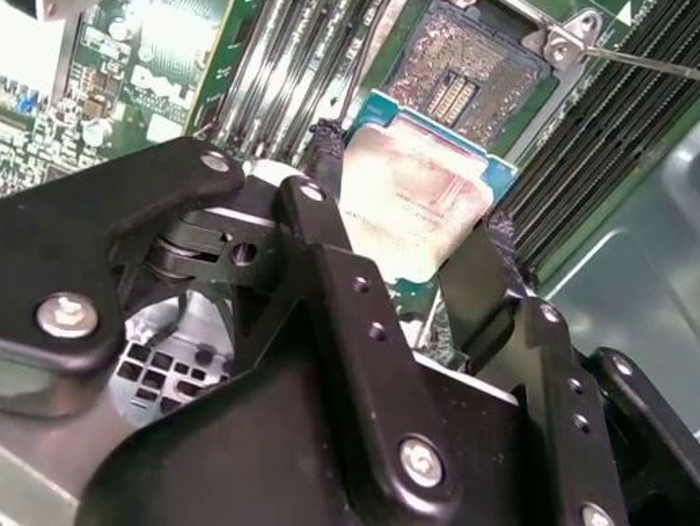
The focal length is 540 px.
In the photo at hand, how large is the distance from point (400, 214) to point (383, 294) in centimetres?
6.2

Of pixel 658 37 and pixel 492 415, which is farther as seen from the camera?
pixel 658 37

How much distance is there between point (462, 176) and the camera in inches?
5.50

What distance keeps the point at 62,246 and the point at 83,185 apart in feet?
0.050

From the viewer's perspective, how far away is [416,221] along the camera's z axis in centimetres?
14.8

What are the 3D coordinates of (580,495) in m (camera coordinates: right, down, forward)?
(0.030, 0.031, 0.071)

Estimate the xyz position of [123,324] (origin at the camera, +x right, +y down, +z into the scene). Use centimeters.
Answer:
(-2.7, 0.7, 6.6)

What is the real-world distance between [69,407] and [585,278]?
8.71 inches

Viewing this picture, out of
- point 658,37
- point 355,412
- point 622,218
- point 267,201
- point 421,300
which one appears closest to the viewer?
point 355,412

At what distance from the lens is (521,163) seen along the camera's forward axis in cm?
21.9

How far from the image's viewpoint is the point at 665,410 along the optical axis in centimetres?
10.3

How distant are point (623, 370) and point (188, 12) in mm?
180

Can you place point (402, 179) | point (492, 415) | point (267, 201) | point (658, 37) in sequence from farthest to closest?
point (658, 37) → point (402, 179) → point (267, 201) → point (492, 415)

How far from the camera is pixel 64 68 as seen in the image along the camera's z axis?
0.203 metres

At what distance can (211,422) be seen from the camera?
0.205ft

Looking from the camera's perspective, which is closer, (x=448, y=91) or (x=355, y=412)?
(x=355, y=412)

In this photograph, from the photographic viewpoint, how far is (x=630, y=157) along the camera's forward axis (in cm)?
21.2

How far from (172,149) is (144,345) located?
9.03 inches

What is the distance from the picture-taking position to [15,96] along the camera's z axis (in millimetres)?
214

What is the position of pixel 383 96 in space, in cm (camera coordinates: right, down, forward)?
(0.8, -4.1, 13.2)

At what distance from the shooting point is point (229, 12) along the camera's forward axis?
0.526 feet

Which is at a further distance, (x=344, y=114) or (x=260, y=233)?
(x=344, y=114)

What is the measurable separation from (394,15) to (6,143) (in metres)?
0.171
